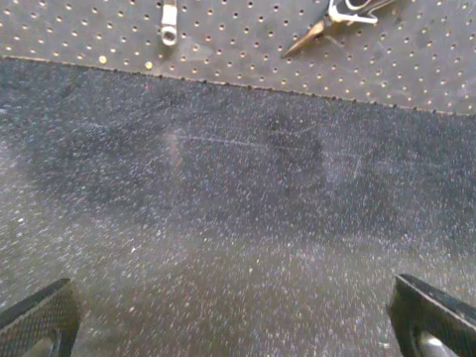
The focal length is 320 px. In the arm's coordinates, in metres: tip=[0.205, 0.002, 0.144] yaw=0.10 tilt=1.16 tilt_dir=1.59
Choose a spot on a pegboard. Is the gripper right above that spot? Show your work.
Pegboard: pixel (450, 58)
Going straight down, the gripper lands: below the image
Gap right in the image ≈ 0.237 m
Gap up in the image ≈ 0.300 m
Image right, in the arm's axes = (cos(yaw), sin(yaw)) = (cos(0.10), sin(0.10)) = (0.995, 0.100)
Image up, in the arm's axes = (-sin(yaw), cos(yaw)) = (-0.100, 0.995)
Move = gap right · image right + gap up · image up = 0.237 · (0.995, 0.100) + 0.300 · (-0.100, 0.995) = (0.206, 0.322) m
Goal = tip + move = (0.205, 0.002) + (0.206, 0.322) = (0.411, 0.324) m
Distance to move = √(0.206² + 0.322²) = 0.382 m
Lined up (within 0.02 m)? 0.382 ≥ 0.02, so no
